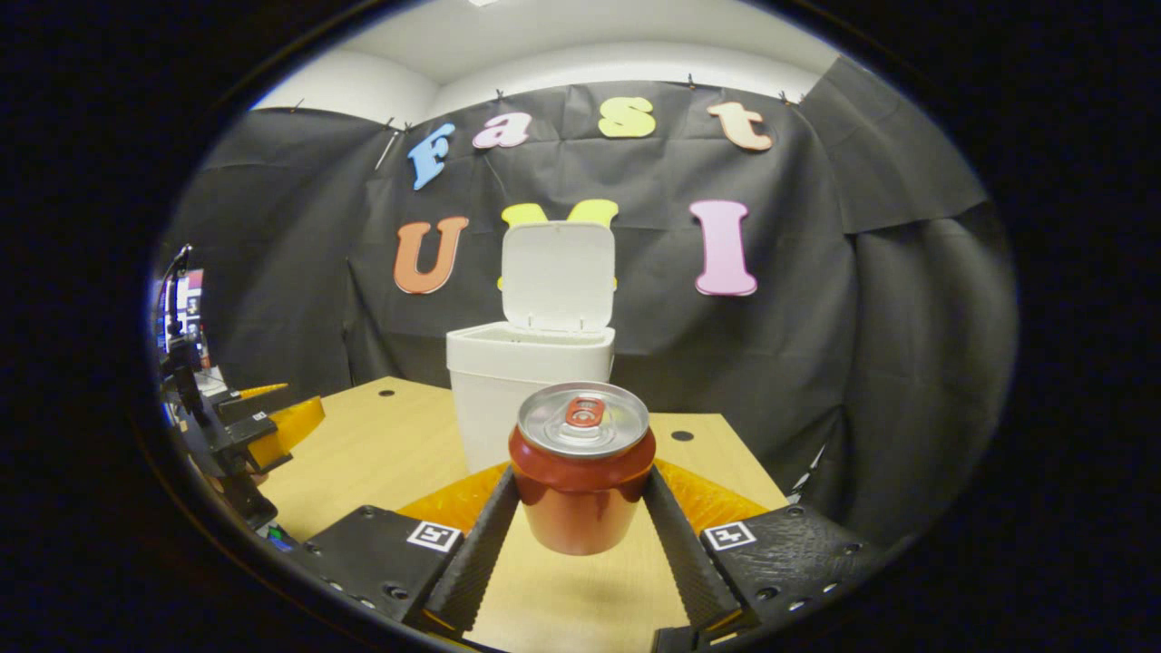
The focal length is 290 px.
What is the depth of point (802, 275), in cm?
61.7
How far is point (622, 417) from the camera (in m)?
0.12
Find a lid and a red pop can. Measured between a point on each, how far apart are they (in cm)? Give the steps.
Lid: pixel (558, 252), depth ≈ 46.3 cm
Red pop can: pixel (582, 445), depth ≈ 9.9 cm
Difference across the image ≈ 20.5 cm
Depth difference = 46.3 − 9.9 = 36.4 cm
Straight-line distance = √(difference across the image² + depth difference²) = √(20.5² + 36.4²) = 41.8 cm
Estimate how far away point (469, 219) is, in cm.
83.7
